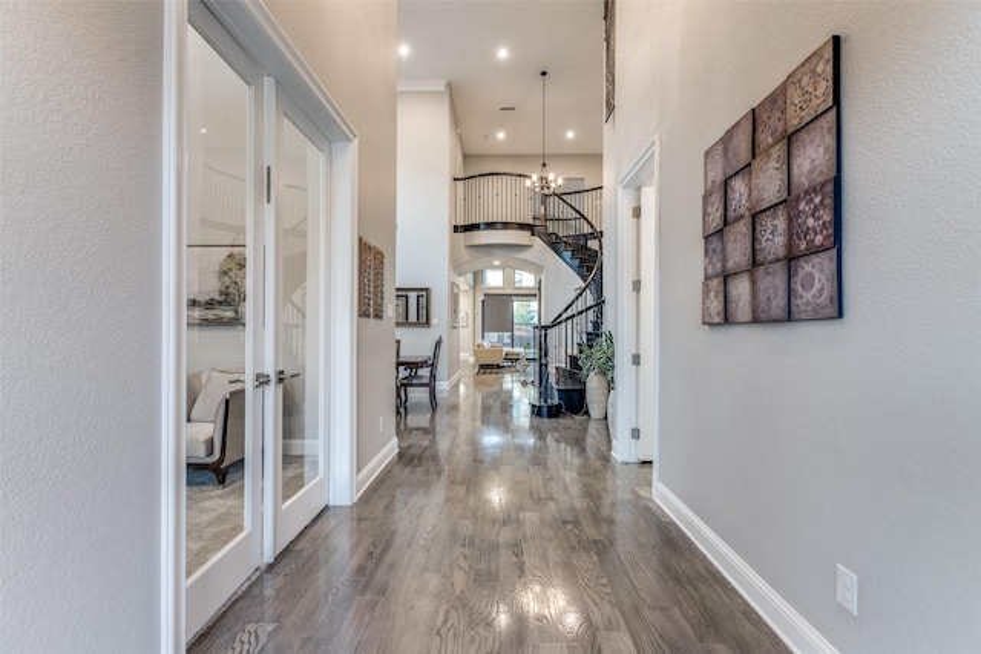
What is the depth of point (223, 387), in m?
1.960
